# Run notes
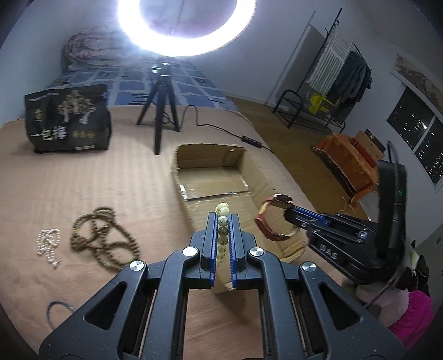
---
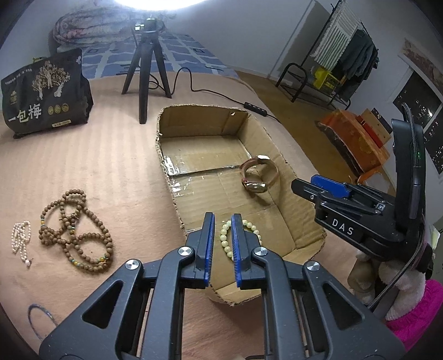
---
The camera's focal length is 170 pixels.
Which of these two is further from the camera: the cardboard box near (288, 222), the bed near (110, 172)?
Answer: The cardboard box.
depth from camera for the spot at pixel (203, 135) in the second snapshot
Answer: 0.302 metres.
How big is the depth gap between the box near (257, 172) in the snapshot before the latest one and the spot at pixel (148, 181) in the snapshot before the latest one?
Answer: 0.048 metres.
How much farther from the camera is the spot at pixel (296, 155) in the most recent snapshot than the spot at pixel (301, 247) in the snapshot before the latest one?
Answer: 0.136 metres.
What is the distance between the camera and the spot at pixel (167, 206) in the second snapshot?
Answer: 0.213 metres.
